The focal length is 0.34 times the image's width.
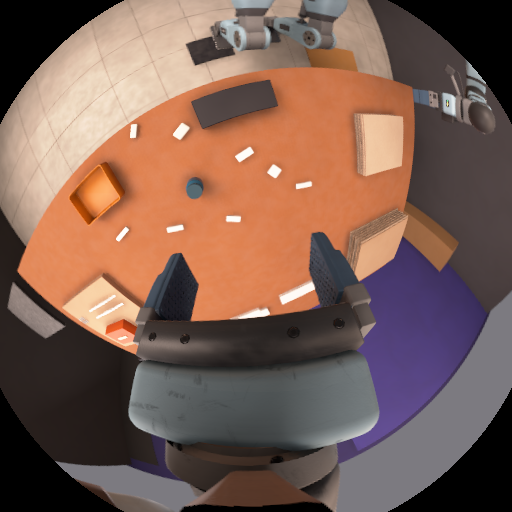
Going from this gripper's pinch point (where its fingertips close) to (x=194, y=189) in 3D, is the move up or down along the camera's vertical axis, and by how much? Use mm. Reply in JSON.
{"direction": "up", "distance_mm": 169}

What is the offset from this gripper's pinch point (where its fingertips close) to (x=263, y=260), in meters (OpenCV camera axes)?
(0.037, 0.014, 0.585)

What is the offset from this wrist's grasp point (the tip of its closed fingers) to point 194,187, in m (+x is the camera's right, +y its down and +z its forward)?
(-0.145, -0.173, 0.255)

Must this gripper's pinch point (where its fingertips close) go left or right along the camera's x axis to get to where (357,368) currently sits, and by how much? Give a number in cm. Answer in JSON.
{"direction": "right", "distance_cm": 3.9}

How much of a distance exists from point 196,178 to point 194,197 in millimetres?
59

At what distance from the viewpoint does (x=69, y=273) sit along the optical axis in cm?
43.0

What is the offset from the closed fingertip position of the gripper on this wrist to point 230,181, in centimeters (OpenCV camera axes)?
(-6.8, -22.0, 33.5)

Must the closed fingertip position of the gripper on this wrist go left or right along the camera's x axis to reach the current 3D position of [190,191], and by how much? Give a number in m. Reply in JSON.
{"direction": "left", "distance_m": 0.156}

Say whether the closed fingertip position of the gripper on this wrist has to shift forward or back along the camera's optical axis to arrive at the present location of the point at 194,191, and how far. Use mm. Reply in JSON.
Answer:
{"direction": "forward", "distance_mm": 261}

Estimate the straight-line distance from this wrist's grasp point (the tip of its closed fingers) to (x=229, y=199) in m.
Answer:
0.42

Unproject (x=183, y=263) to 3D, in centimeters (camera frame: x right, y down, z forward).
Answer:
(-5.4, 0.6, 12.2)

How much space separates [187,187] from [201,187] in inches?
1.59

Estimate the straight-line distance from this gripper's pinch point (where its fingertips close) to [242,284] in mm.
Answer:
660

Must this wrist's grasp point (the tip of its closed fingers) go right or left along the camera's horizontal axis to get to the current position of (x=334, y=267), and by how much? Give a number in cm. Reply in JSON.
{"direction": "right", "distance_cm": 4.9}

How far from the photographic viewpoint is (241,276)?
0.74m

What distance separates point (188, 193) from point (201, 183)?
46 millimetres

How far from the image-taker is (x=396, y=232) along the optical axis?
755 mm

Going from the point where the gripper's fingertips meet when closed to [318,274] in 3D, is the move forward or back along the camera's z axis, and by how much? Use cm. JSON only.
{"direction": "back", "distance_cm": 2.3}

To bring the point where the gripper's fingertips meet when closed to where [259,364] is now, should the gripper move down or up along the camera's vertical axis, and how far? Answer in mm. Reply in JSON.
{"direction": "down", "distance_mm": 33}

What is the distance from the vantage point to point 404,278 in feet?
4.18
